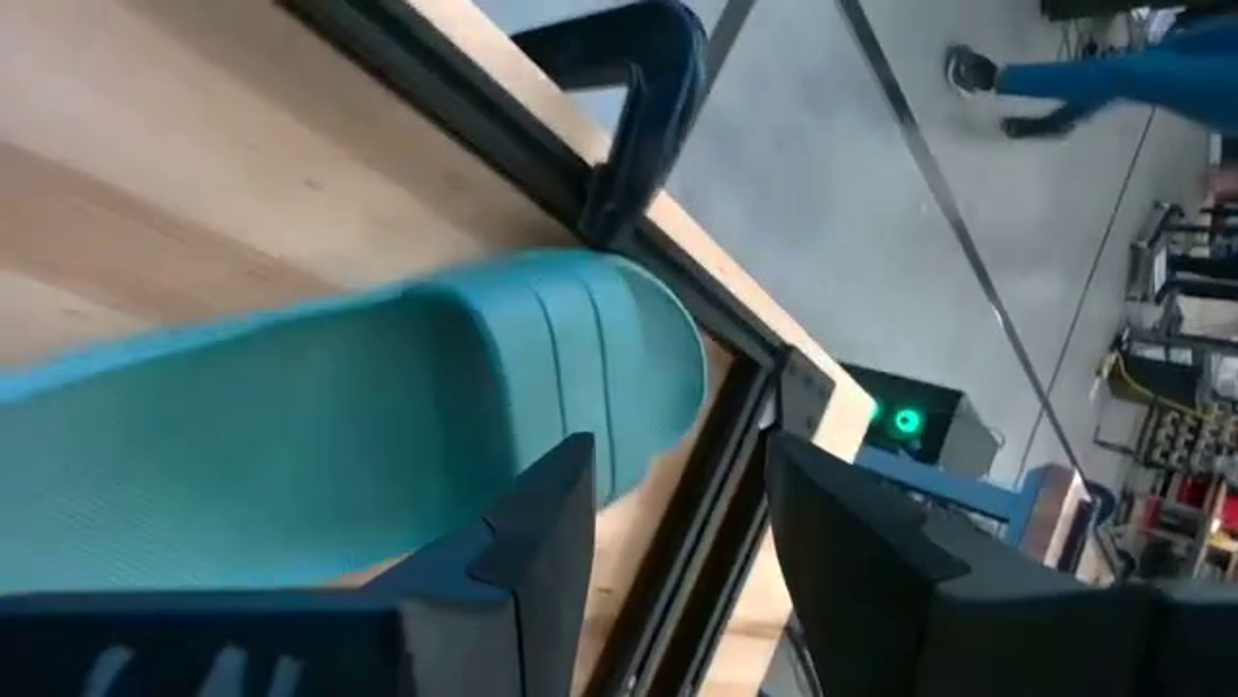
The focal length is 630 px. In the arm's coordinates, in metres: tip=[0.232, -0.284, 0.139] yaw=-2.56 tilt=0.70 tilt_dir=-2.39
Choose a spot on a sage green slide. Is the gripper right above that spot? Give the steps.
Sage green slide: at (252, 452)
Where the gripper would land: (401, 329)
Offset right in the image ≈ -0.047 m
Offset up in the image ≈ -0.034 m
Image right, in the arm's axes = (cos(yaw), sin(yaw)) = (cos(-2.56), sin(-2.56)) = (-0.836, -0.549)
Image up, in the arm's axes = (-sin(yaw), cos(yaw)) = (0.549, -0.836)
Move = offset right · image right + offset up · image up = -0.047 · (-0.836, -0.549) + (-0.034) · (0.549, -0.836) = (0.021, 0.054) m
New position = tip + move = (0.232, -0.284) + (0.021, 0.054) = (0.253, -0.230) m
Distance to move = √(0.021² + 0.054²) = 0.058 m
Lined up (within 0.02 m)? 0.058 ≥ 0.02, so no
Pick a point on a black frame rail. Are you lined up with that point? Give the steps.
Black frame rail: at (707, 541)
Where the gripper would land: (401, 329)
Offset right in the image ≈ 0.155 m
Offset up in the image ≈ -0.138 m
Image right, in the arm's axes = (cos(yaw), sin(yaw)) = (cos(-2.56), sin(-2.56)) = (-0.836, -0.549)
Image up, in the arm's axes = (-sin(yaw), cos(yaw)) = (0.549, -0.836)
Move = offset right · image right + offset up · image up = 0.155 · (-0.836, -0.549) + (-0.138) · (0.549, -0.836) = (-0.205, 0.030) m
New position = tip + move = (0.232, -0.284) + (-0.205, 0.030) = (0.027, -0.254) m
Distance to move = √((-0.205)² + 0.030²) = 0.207 m
Lined up (within 0.02 m)? 0.207 ≥ 0.02, so no
